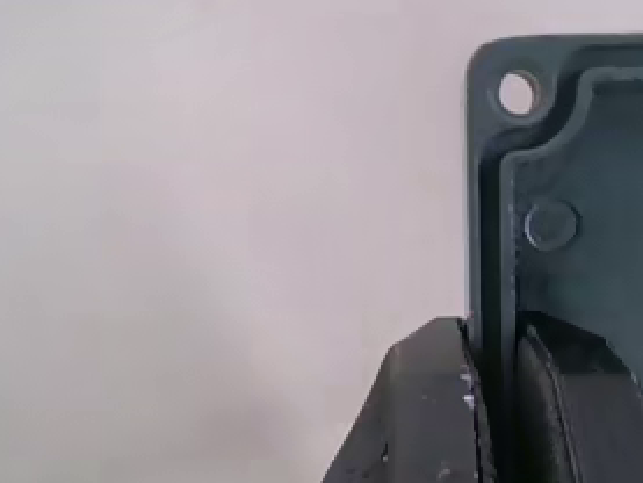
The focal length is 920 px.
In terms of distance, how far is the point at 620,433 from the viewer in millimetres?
68

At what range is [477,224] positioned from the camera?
87 mm

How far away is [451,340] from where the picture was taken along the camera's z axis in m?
0.086

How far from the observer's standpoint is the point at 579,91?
0.084m

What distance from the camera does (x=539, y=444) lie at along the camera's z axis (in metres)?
0.072

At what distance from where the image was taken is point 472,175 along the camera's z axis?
8.7cm

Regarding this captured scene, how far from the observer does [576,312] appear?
9.9 cm

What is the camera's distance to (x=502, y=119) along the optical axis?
0.280 feet
